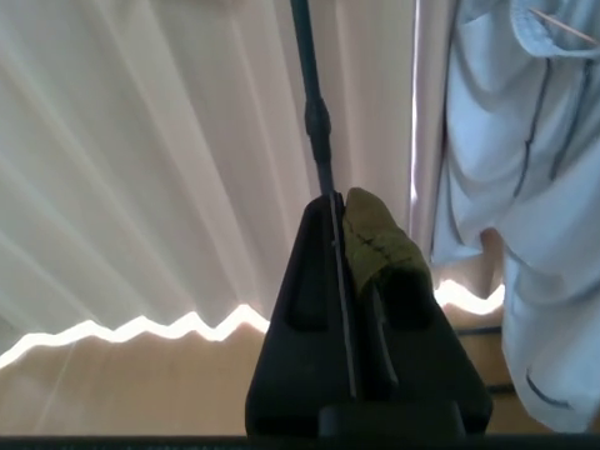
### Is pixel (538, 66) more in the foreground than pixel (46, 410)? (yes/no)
Yes.

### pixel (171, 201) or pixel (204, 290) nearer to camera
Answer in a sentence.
Checking pixel (171, 201) against pixel (204, 290), the one with less depth is pixel (171, 201).

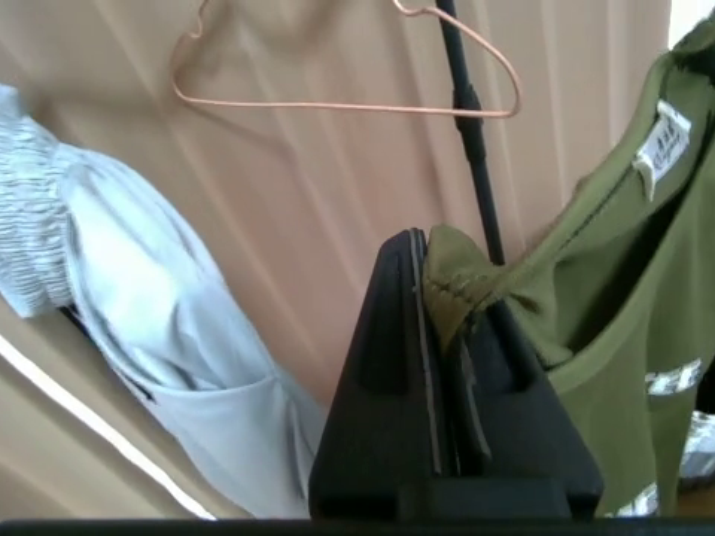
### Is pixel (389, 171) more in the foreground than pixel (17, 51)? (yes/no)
No.

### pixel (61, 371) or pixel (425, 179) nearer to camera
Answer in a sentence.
Checking pixel (61, 371) against pixel (425, 179), the one with less depth is pixel (61, 371).

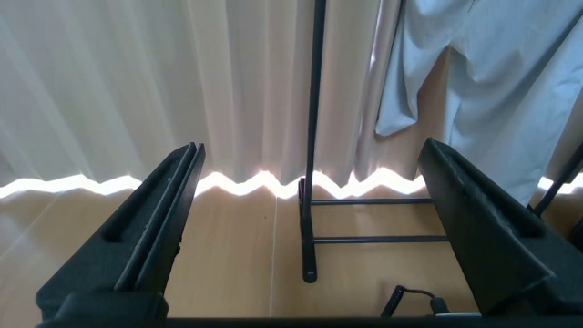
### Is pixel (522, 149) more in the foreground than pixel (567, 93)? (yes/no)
No.

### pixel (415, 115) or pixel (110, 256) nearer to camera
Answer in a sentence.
Checking pixel (415, 115) against pixel (110, 256), the one with less depth is pixel (110, 256).

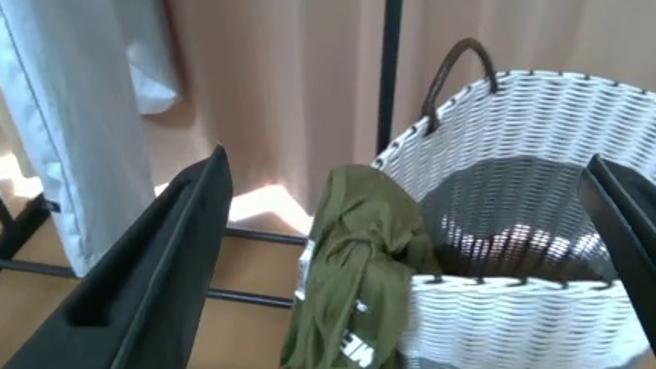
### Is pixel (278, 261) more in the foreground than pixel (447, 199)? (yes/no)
No.

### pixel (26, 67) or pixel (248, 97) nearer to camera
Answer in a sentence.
Checking pixel (26, 67) against pixel (248, 97), the one with less depth is pixel (26, 67).

